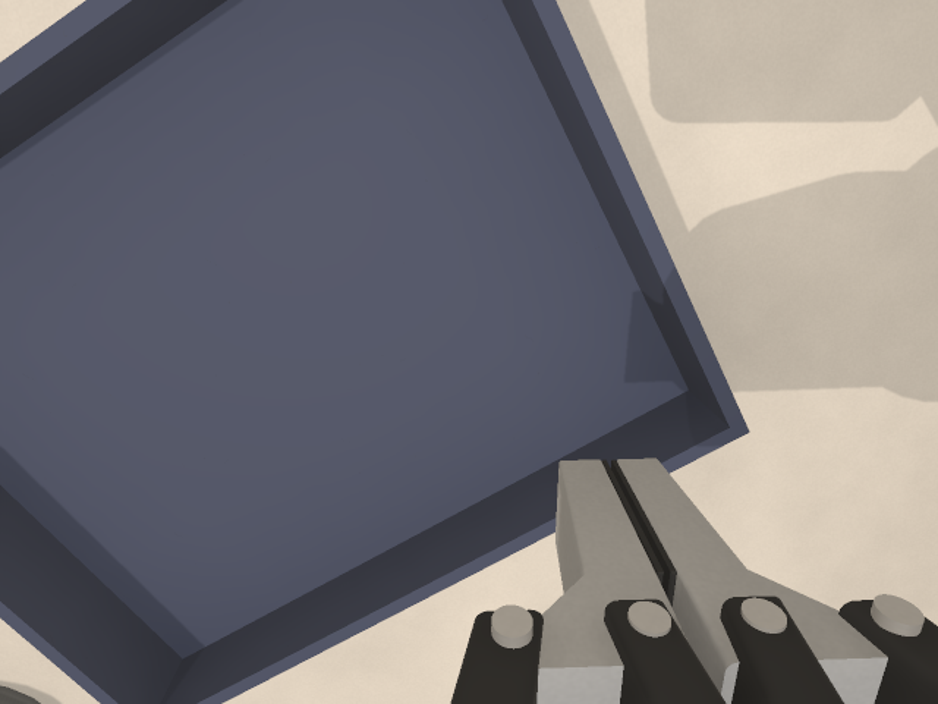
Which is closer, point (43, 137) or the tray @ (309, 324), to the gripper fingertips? the tray @ (309, 324)
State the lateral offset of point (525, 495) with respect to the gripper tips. left by 0.7cm
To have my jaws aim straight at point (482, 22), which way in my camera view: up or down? up
